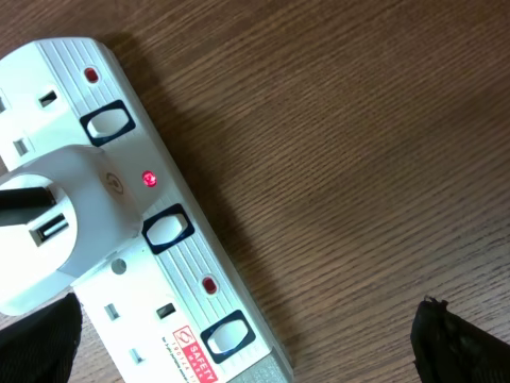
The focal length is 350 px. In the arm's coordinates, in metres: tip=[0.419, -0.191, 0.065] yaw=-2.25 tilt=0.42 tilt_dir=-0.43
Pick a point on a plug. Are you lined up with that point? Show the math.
Plug: at (22, 260)
Where the gripper would land: (264, 259)
Gap right in the picture ≈ -0.082 m
Gap up in the picture ≈ 0.009 m
Picture right, in the arm's axes = (cos(yaw), sin(yaw)) = (cos(-2.25), sin(-2.25)) = (-0.628, -0.778)
Picture up, in the arm's axes = (-sin(yaw), cos(yaw)) = (0.778, -0.628)
Move = gap right × picture right + gap up × picture up = -0.082 × (-0.628, -0.778) + 0.009 × (0.778, -0.628) = (0.058, 0.058) m
Goal = tip + move = (0.419, -0.191) + (0.058, 0.058) = (0.477, -0.133) m
Distance to move = √(0.058² + 0.058²) = 0.082 m
Lined up (within 0.02 m)? 0.082 ≥ 0.02, so no
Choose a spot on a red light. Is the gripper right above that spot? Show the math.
Red light: at (148, 176)
Where the gripper would land: (264, 259)
Gap right in the picture ≈ -0.050 m
Gap up in the picture ≈ 0.039 m
Picture right, in the arm's axes = (cos(yaw), sin(yaw)) = (cos(-2.25), sin(-2.25)) = (-0.628, -0.778)
Picture up, in the arm's axes = (-sin(yaw), cos(yaw)) = (0.778, -0.628)
Move = gap right × picture right + gap up × picture up = -0.050 × (-0.628, -0.778) + 0.039 × (0.778, -0.628) = (0.062, 0.014) m
Goal = tip + move = (0.419, -0.191) + (0.062, 0.014) = (0.481, -0.177) m
Distance to move = √(0.062² + 0.014²) = 0.064 m
Lined up (within 0.02 m)? 0.064 ≥ 0.02, so no
